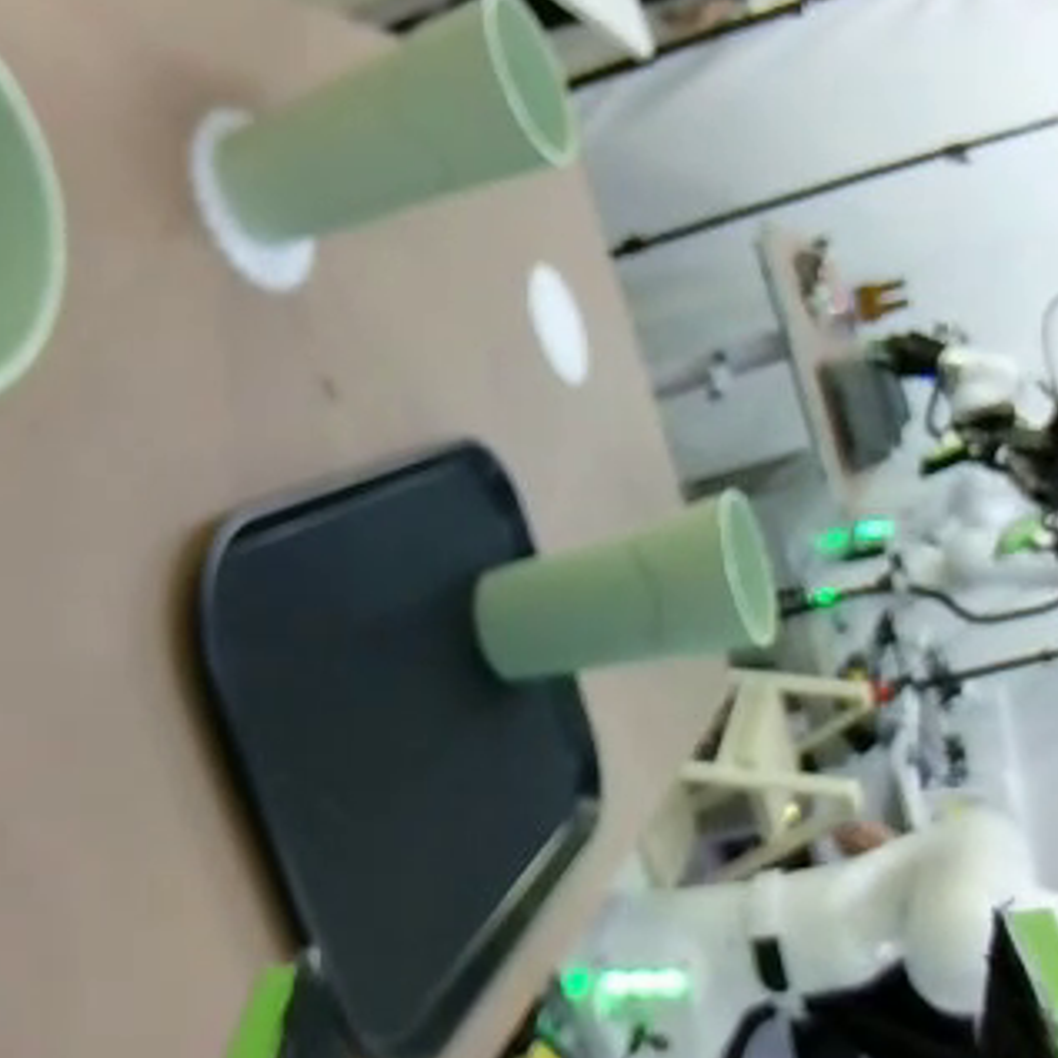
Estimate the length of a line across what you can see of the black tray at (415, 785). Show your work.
Physical size ≈ 26.2 cm
Opposite edges: (328, 488), (483, 982)
Size in the image = sqrt((483 - 328)^2 + (982 - 488)^2) = 518 px
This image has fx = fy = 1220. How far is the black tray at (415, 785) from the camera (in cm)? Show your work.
Distance = focal length * physical size / size in the image = 1220 * 26.2 / 518 = 61.7 cm
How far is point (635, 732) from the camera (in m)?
0.90
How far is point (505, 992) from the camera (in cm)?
62.1
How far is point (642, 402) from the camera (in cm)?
113.6
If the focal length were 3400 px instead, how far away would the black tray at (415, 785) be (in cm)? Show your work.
Distance = focal length * physical size / size in the image = 3400 * 26.2 / 518 = 172.0 cm
